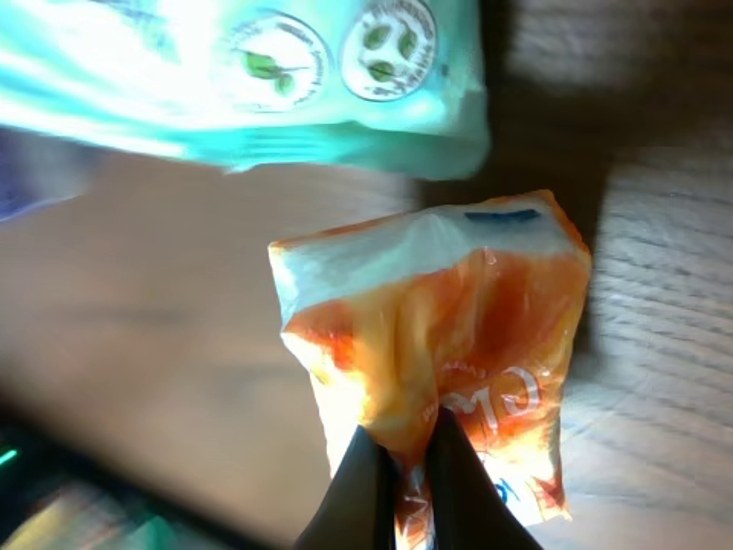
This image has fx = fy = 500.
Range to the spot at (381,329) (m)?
about 0.073 m

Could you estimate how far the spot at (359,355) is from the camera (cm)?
about 7.3 cm

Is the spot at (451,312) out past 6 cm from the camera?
yes

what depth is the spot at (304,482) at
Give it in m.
about 0.228 m

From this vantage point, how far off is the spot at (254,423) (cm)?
about 21.3 cm

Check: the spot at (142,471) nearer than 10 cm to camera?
no

